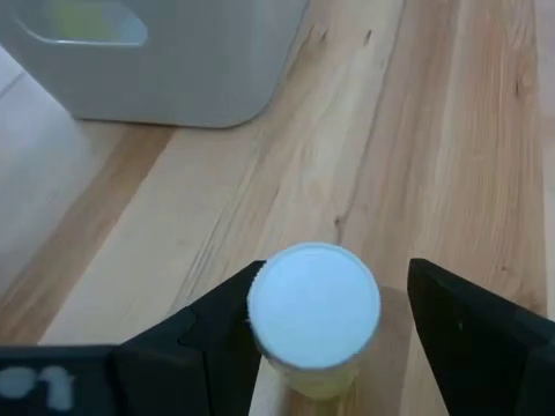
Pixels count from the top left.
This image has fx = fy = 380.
I'd like the distance from the camera to the bottle near (313, 306). Spell it out.
Three inches.

